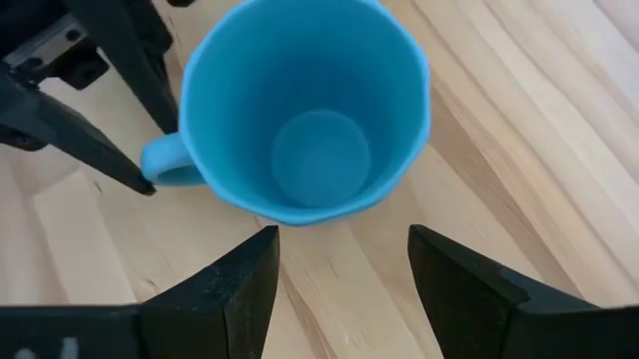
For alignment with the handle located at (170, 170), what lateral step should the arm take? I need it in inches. 2.9 inches to the left, approximately.
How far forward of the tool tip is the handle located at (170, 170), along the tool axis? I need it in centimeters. About 3.4 centimeters along the axis.
